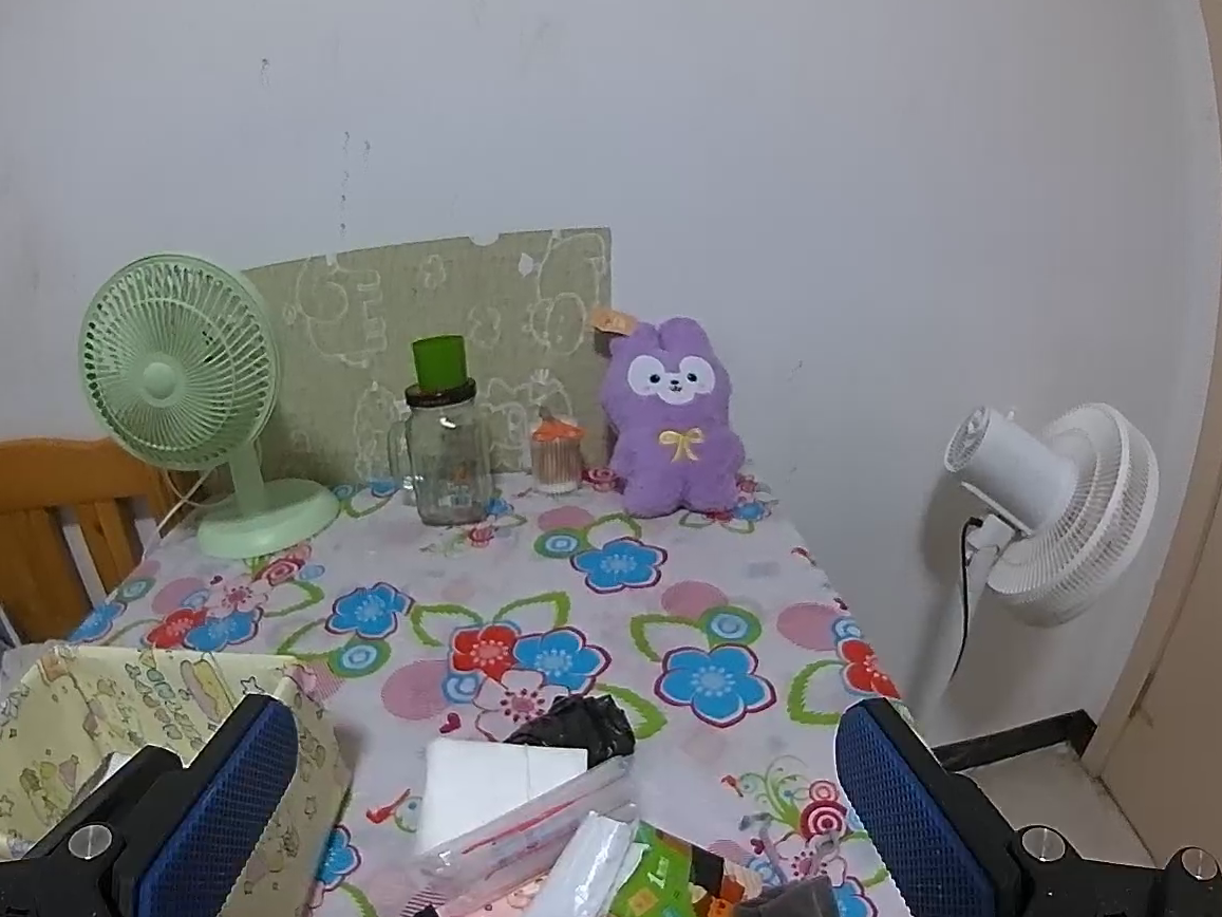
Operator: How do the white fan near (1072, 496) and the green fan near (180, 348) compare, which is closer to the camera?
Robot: the green fan
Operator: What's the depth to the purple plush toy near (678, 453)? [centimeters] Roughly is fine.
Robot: ~64 centimeters
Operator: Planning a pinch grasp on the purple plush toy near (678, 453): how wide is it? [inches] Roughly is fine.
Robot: ~5 inches
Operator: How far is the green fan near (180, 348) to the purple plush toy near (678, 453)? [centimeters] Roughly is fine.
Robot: ~49 centimeters
